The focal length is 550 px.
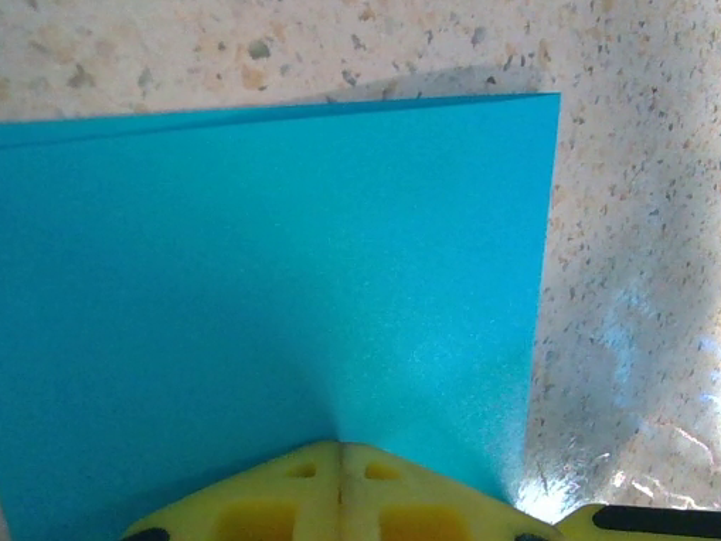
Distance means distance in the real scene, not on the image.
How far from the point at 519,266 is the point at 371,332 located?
0.04 m

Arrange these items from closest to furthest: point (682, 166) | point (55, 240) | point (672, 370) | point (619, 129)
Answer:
point (55, 240) < point (619, 129) < point (682, 166) < point (672, 370)

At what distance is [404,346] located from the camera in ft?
0.32

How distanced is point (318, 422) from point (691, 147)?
13.8 cm

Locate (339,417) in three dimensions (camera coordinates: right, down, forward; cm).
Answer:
(-0.4, 2.4, 9.1)

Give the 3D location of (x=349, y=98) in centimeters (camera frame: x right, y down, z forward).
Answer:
(-0.2, -2.5, 7.9)

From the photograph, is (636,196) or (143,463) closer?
(143,463)

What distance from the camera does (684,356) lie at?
200 mm

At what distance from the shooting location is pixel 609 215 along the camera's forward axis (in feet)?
0.46

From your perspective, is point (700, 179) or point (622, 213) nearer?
point (622, 213)

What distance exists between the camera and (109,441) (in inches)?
2.64

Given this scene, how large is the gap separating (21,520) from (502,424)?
0.307 ft

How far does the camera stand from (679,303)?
18.4cm

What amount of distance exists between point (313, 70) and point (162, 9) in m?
0.02

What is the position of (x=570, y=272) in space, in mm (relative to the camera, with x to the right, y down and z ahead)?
(49, 1, 132)

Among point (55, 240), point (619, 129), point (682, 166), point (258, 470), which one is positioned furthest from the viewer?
point (682, 166)

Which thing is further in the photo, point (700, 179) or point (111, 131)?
point (700, 179)

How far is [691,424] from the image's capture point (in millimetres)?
224

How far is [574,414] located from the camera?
15.2cm

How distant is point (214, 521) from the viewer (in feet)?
0.22

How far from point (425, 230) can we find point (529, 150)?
1.17 inches

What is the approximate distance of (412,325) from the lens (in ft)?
0.32

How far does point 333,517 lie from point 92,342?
3.6cm
